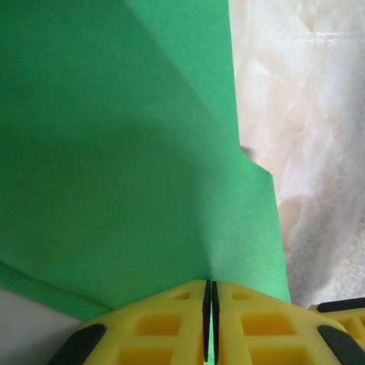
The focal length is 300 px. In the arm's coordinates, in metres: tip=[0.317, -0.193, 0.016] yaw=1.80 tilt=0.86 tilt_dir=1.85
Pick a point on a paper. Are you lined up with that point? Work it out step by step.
Paper: pixel (107, 151)
Going straight down, the gripper lands at: (202, 288)
Offset right in the picture: about -0.027 m
Offset up in the picture: about 0.052 m
Picture right, in the arm's axes = (cos(yaw), sin(yaw)) = (cos(1.80), sin(1.80)) = (-0.227, 0.974)
Picture up, in the arm's axes = (-sin(yaw), cos(yaw)) = (-0.974, -0.227)
Move = offset right * picture right + offset up * picture up = -0.027 * (-0.227, 0.974) + 0.052 * (-0.974, -0.227) = (-0.045, -0.038) m
Goal = tip + move = (0.317, -0.193) + (-0.045, -0.038) = (0.272, -0.231) m
Distance to move = sqrt((-0.045)^2 + (-0.038)^2) = 0.059 m
Lined up (within 0.02 m)? 0.059 >= 0.02, so no
